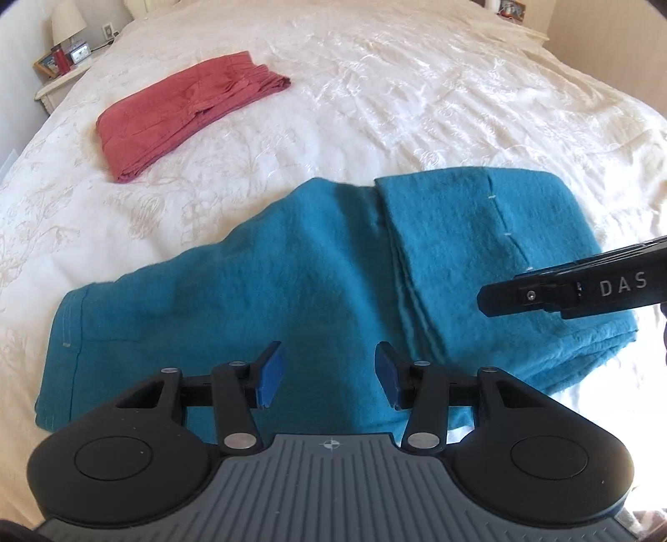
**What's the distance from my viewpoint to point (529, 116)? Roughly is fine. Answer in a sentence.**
Point (529, 116) lies at roughly 0.43m from the camera.

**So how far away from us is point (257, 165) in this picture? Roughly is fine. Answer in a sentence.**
The depth at point (257, 165) is 0.33m.

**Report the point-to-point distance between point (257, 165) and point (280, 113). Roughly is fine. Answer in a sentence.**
Point (280, 113) lies at a distance from point (257, 165) of about 0.11m.

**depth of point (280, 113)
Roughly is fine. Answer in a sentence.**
The depth at point (280, 113) is 0.38m.

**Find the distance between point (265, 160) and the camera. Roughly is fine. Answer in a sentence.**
Relative to the camera, point (265, 160) sits at a depth of 0.33m.

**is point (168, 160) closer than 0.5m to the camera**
yes

